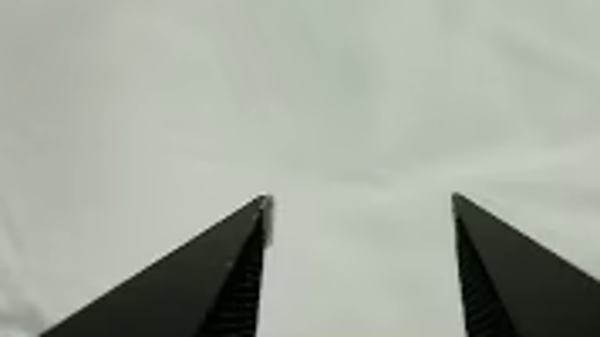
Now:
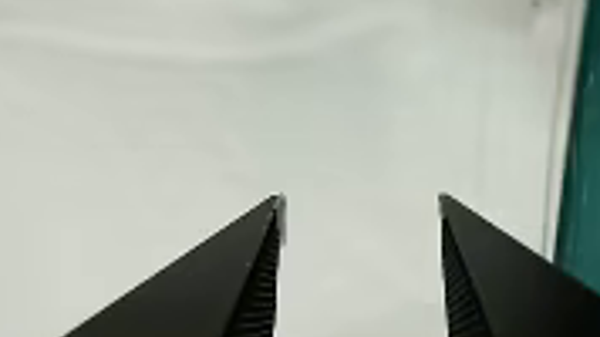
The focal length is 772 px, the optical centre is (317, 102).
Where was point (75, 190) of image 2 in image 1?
hidden
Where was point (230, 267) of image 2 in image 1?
on the gripper
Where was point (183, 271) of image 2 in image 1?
on the gripper
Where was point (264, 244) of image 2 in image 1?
on the gripper
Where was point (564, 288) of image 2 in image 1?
on the gripper
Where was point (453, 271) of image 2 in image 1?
on the gripper
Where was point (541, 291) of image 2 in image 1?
on the gripper
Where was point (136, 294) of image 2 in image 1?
on the gripper
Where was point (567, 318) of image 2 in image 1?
on the gripper
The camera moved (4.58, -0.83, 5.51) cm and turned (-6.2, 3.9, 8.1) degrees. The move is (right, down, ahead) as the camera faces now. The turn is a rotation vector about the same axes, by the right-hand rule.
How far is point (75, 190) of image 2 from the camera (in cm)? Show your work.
In image 1: hidden, so can't triangulate
Estimated depth ≈ 31.6 cm
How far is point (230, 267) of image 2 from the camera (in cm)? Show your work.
In image 1: it moves with the camera, so can't triangulate
Estimated depth ≈ 12.9 cm
